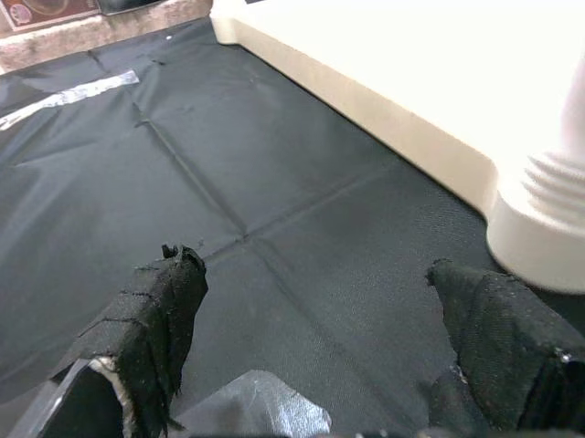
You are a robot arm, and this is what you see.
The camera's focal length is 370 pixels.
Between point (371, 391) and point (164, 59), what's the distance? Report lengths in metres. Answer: 0.460 m
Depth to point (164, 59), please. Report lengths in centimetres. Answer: 46.3 cm
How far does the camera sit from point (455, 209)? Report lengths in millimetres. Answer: 195 mm
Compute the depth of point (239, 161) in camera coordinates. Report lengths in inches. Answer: 10.1 in
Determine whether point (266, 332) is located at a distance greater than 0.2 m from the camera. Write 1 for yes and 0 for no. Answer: 0
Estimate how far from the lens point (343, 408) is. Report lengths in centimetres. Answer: 12.6 cm
